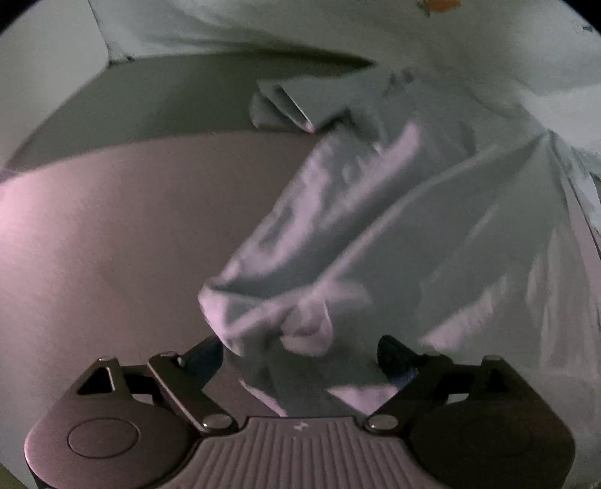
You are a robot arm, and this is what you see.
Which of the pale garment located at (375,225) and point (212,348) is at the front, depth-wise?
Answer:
Point (212,348)
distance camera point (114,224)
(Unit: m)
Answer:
0.20 m
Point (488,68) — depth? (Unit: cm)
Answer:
31 cm
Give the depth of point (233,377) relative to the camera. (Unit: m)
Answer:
0.15 m
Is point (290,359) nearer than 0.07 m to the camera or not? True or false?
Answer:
False
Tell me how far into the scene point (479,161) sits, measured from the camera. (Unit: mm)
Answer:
242 mm
